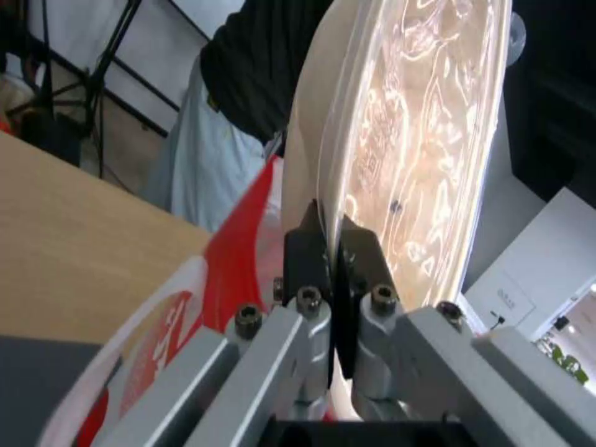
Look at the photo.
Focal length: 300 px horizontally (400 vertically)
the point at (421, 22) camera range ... 0.6 feet
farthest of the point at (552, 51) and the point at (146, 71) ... the point at (552, 51)
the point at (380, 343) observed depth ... 0.3 feet
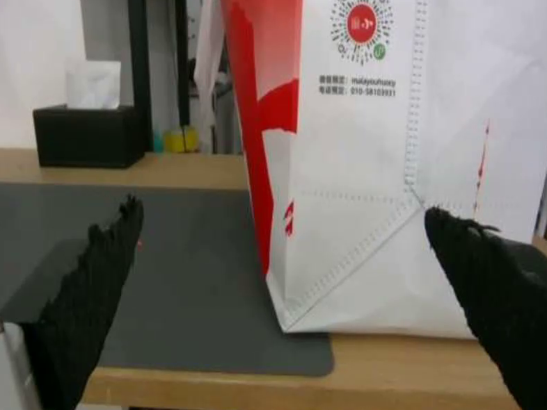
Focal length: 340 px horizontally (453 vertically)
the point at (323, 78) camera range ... 0.8 feet
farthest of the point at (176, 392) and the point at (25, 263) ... the point at (25, 263)
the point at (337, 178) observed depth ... 0.9 feet
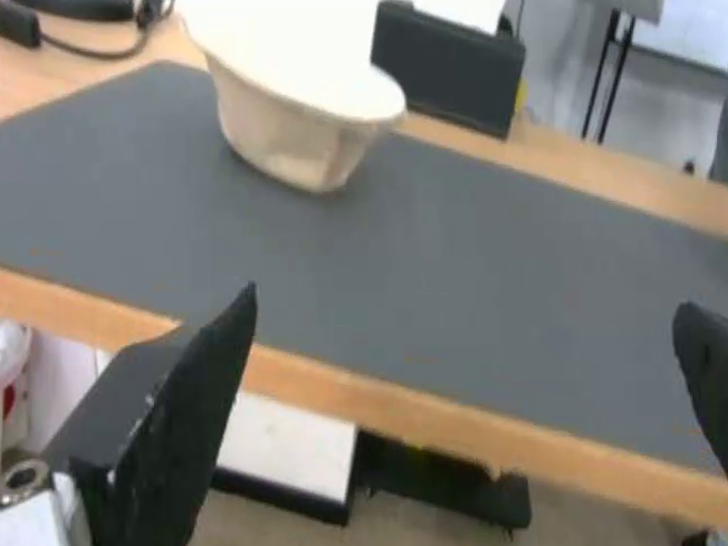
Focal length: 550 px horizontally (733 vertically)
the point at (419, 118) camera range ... 2.3 feet
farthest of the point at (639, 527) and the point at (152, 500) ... the point at (639, 527)
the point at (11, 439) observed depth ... 3.7 feet
